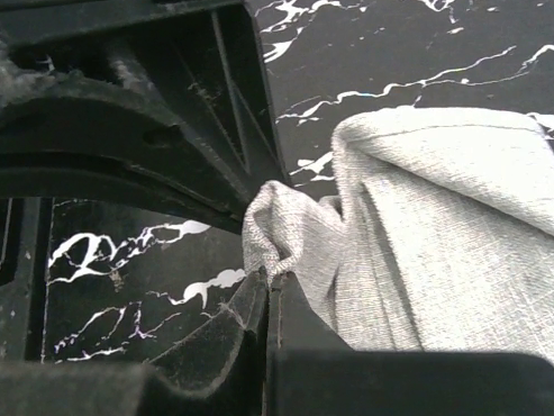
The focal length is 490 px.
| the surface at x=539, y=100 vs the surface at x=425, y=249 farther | the surface at x=539, y=100 |
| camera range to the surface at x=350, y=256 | 186 millimeters |
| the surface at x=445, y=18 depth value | 262 millimeters |
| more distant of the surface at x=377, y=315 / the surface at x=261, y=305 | the surface at x=377, y=315 |
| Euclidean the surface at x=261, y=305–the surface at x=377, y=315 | 77 millimeters |
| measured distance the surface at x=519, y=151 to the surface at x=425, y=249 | 51 millimeters |
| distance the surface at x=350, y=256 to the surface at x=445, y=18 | 156 millimeters |
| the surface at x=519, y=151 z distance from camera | 178 millimeters |
